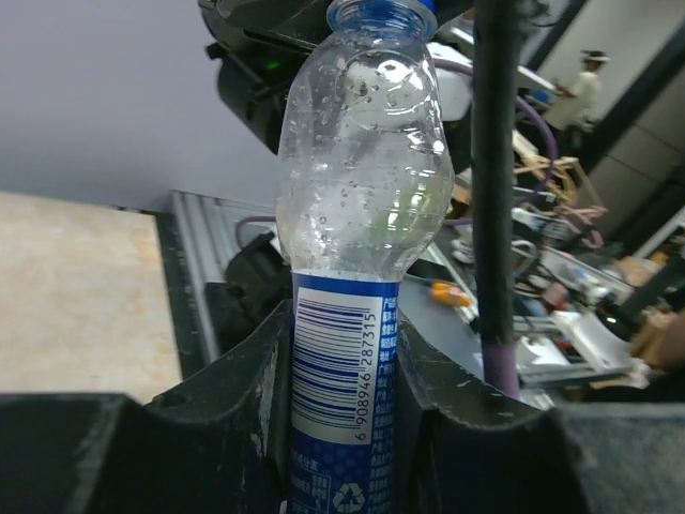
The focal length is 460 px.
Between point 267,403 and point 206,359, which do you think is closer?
point 267,403

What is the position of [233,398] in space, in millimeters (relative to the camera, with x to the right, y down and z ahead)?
(-18, 23, 76)

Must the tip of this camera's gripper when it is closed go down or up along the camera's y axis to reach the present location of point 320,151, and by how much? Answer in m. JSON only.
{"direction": "up", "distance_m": 0.046}

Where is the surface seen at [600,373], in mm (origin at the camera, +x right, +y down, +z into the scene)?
(516, 232, 922)

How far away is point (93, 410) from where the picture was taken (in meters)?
0.033

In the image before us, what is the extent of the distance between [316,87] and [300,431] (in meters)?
0.087

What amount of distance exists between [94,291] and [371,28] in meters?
0.516

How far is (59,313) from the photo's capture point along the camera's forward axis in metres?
0.491

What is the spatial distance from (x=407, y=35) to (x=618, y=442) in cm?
12.2

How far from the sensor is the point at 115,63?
0.591 metres

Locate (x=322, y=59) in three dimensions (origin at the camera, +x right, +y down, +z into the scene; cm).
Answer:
(-0.5, -5.3, 12.4)

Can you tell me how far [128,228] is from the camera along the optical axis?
2.112 ft

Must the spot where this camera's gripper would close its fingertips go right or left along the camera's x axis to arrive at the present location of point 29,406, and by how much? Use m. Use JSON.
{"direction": "left", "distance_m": 0.022}

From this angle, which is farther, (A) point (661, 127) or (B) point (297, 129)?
(A) point (661, 127)

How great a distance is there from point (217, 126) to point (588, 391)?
0.937 m

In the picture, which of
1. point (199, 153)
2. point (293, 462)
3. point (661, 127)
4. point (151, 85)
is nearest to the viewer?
point (293, 462)

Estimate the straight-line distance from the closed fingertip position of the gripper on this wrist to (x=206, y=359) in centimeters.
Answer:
44.2

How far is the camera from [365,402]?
0.108m

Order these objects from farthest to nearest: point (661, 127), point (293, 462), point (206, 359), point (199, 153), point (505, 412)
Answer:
point (661, 127), point (199, 153), point (206, 359), point (293, 462), point (505, 412)

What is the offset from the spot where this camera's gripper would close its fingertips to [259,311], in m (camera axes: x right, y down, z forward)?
(-0.086, 0.037, 0.334)

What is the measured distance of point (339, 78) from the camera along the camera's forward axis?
0.396ft

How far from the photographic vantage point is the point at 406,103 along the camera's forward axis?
0.121 metres

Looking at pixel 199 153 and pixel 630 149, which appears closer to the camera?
pixel 199 153

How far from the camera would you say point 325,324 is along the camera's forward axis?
112 mm

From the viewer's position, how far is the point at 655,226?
11.494 ft

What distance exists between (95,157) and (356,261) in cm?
67.3

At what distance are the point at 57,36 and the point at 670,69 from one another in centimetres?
394.2
